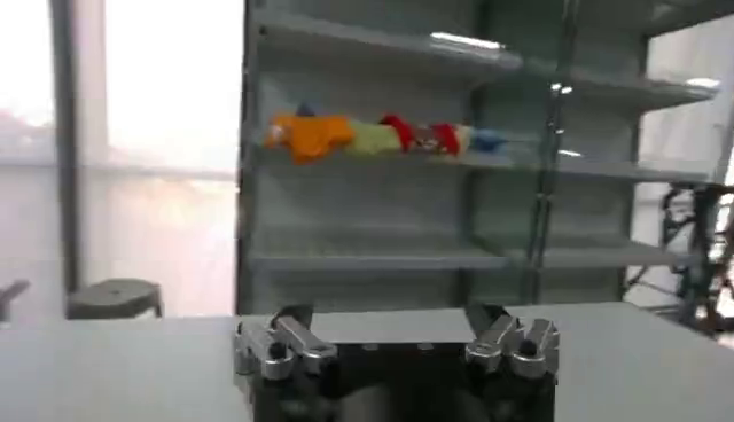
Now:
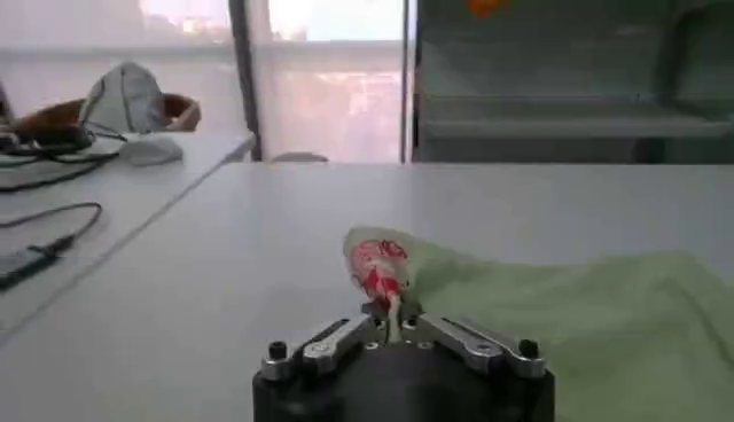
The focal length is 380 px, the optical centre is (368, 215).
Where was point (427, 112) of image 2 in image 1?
[260, 244]
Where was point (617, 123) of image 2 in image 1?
[425, 255]
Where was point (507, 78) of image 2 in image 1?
[340, 211]
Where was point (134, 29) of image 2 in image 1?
out of view
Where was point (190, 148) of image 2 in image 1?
out of view
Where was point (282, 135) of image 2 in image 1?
[104, 260]
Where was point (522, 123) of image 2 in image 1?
[345, 255]
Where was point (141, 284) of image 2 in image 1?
out of view
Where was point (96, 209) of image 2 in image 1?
out of view
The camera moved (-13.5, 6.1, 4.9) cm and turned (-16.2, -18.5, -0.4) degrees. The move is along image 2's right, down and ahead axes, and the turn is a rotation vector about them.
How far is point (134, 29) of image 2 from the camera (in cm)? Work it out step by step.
In image 1: out of view, so can't triangulate
Depth: about 161.4 cm
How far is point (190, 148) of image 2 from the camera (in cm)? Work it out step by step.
In image 1: out of view, so can't triangulate
Depth: about 71.2 cm
